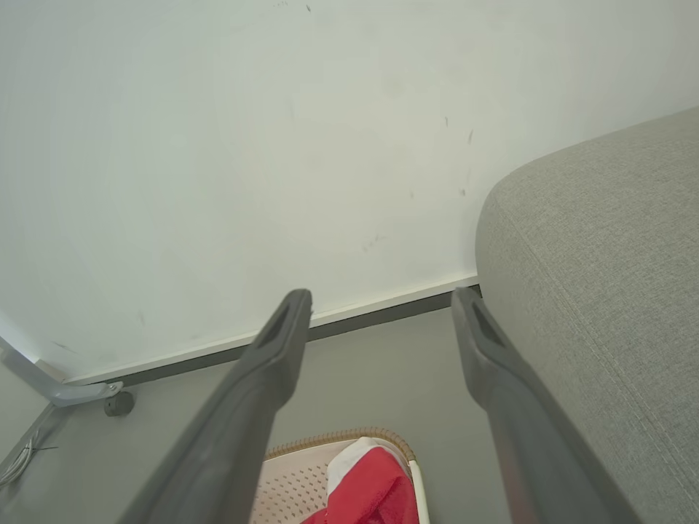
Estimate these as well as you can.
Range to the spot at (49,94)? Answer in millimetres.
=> 611 mm
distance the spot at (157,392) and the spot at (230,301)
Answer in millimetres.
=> 337 mm
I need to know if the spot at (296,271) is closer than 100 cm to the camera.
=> yes
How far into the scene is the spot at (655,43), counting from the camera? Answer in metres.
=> 0.469 m
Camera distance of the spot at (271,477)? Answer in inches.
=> 19.0 in
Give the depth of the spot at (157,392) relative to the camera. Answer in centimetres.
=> 89.7 cm
